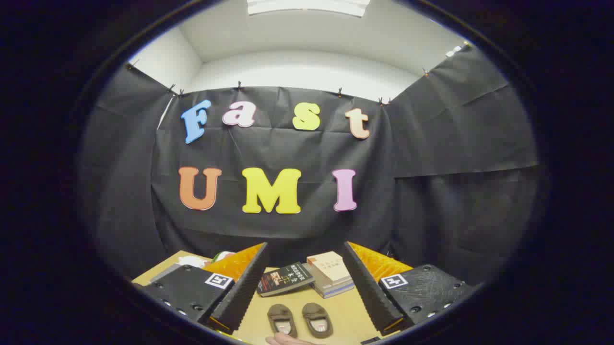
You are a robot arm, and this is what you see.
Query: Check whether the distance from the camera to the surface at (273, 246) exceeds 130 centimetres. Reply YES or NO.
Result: NO
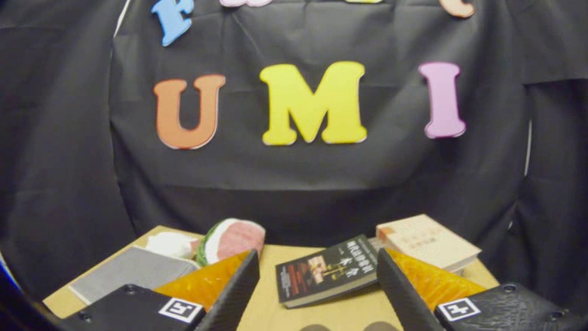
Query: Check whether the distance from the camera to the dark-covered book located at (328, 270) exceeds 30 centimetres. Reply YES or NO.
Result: YES
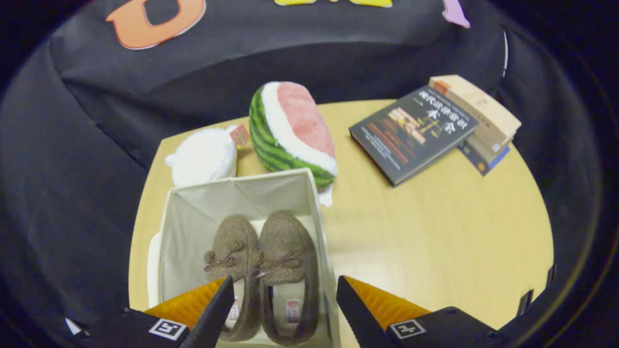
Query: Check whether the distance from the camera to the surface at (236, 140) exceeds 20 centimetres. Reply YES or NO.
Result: YES
